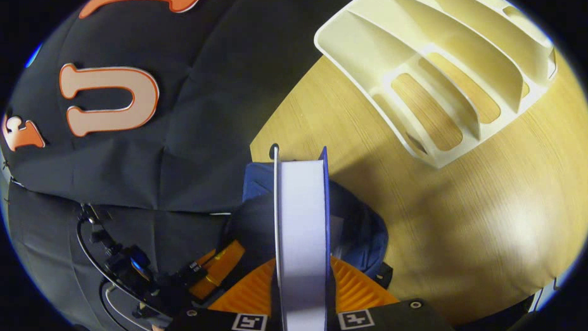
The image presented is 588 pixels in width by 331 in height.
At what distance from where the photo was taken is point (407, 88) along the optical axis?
0.308 m

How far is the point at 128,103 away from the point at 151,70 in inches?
5.26

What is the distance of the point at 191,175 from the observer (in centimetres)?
73.8

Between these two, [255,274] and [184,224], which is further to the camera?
[184,224]

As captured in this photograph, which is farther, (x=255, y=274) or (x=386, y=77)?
(x=386, y=77)

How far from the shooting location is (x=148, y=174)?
2.037ft

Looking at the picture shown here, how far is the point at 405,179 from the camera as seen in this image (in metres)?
0.313

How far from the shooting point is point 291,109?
0.603m

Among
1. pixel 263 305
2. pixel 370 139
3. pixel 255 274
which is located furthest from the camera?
pixel 370 139

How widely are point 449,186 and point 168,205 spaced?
919 mm

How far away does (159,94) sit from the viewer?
416 mm

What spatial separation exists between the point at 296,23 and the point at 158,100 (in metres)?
0.412

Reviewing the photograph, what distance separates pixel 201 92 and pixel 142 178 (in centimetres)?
44.3

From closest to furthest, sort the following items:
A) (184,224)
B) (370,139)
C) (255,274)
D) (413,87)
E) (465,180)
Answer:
(255,274) → (465,180) → (413,87) → (370,139) → (184,224)

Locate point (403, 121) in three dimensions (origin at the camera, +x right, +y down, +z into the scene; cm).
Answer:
(19.0, -8.9, 31.0)

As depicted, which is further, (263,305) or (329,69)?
(329,69)

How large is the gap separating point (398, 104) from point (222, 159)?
26.38 inches

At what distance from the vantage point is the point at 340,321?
0.188ft

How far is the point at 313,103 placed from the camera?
1.718 feet

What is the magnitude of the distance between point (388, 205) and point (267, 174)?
10.43 inches

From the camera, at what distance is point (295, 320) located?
0.340 ft

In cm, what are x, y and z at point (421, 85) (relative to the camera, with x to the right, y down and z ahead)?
(22.7, -16.4, 28.5)

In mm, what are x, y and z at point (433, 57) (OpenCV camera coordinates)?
(254, -229, 254)
